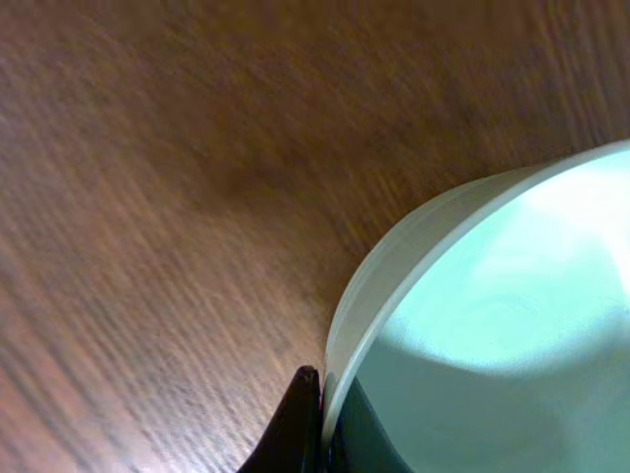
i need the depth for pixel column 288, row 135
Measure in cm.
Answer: 10.1 cm
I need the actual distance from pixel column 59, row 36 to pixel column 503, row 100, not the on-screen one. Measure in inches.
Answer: 4.1 in
